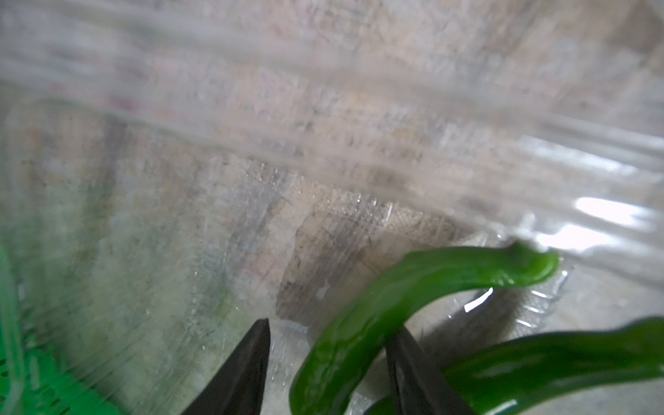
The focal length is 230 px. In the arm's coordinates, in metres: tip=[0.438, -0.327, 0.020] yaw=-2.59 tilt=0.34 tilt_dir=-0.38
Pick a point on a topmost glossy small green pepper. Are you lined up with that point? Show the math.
Topmost glossy small green pepper: pixel (351, 340)
Where the gripper would land: (329, 333)
Error right in the image: about 0.010 m
Error up in the image: about 0.009 m (measured parallel to the ground, though from here the point appears below the landing spot)
Image right, in the arm's axes = (cos(yaw), sin(yaw)) = (cos(-2.59), sin(-2.59)) = (-0.852, -0.524)
Image up, in the arm's axes = (-sin(yaw), cos(yaw)) = (0.524, -0.852)
Move = error right * image right + error up * image up = 0.010 * (-0.852, -0.524) + 0.009 * (0.524, -0.852) = (-0.004, -0.013) m
New position = tip + move = (0.438, -0.327) + (-0.004, -0.013) = (0.434, -0.340) m
Distance to move = sqrt((-0.004)^2 + (-0.013)^2) = 0.014 m
Lined up (within 0.02 m)? 0.014 < 0.02, so yes
